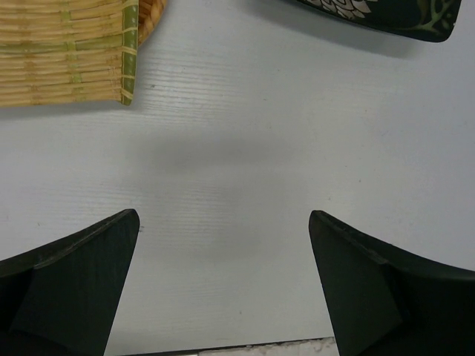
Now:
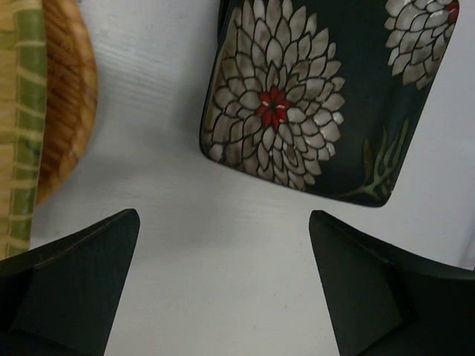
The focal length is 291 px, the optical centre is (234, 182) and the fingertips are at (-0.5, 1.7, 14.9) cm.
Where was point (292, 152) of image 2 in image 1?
out of view
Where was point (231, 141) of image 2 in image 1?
out of view
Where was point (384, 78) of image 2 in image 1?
out of view
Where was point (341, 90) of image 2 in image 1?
out of view
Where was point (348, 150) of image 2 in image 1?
out of view
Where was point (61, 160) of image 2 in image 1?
[151, 8]
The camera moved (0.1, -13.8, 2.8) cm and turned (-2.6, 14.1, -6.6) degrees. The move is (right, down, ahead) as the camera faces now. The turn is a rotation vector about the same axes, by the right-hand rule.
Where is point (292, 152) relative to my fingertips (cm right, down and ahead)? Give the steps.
Match in image 1: out of view, so can't triangulate
Estimated depth ~ 21.7 cm
Right of the camera = (x - centre x) * depth / focal length = (292 - 234) * 21.7 / 291 = 4.3 cm
Down from the camera = (y - centre y) * depth / focal length = (152 - 182) * 21.7 / 291 = -2.2 cm
Offset = (right, down, depth) - fingertips = (4.3, -2.2, 21.7) - (-0.5, 1.7, 14.9) = (4.8, -3.9, 6.8) cm
Is that point where the fingertips would close? no
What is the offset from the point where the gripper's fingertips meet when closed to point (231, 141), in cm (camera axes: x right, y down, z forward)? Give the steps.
Match in image 1: out of view, so can't triangulate
Estimated depth ~ 18.4 cm
Right of the camera = (x - centre x) * depth / focal length = (231 - 234) * 18.4 / 291 = -0.2 cm
Down from the camera = (y - centre y) * depth / focal length = (141 - 182) * 18.4 / 291 = -2.6 cm
Offset = (right, down, depth) - fingertips = (-0.2, -2.6, 18.4) - (-0.5, 1.7, 14.9) = (0.3, -4.3, 3.5) cm
Is that point where the fingertips would close? no
